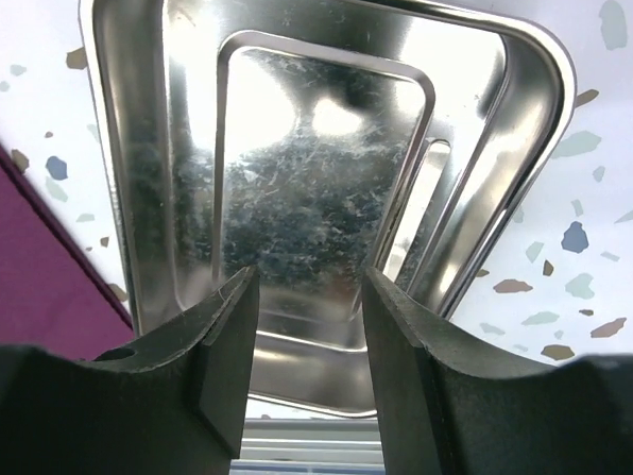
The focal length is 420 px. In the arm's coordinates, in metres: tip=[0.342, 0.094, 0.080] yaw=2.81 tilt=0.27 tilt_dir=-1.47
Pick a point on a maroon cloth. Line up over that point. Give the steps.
Maroon cloth: at (34, 291)
Where the gripper would land: (327, 179)
Gap right in the picture ≈ -0.207 m
Gap up in the picture ≈ -0.105 m
Picture right, in the arm's axes = (cos(yaw), sin(yaw)) = (cos(2.81), sin(2.81)) = (-0.946, 0.326)
Picture up, in the arm's axes = (-sin(yaw), cos(yaw)) = (-0.326, -0.946)
Move = gap right × picture right + gap up × picture up = -0.207 × (-0.946, 0.326) + (-0.105) × (-0.326, -0.946) = (0.230, 0.032) m
Target = tip + move = (0.342, 0.094) + (0.230, 0.032) = (0.572, 0.126) m
Distance to move = √(0.230² + 0.032²) = 0.232 m
Lined up to begin with (within 0.02 m)? 0.232 ≥ 0.02, so no
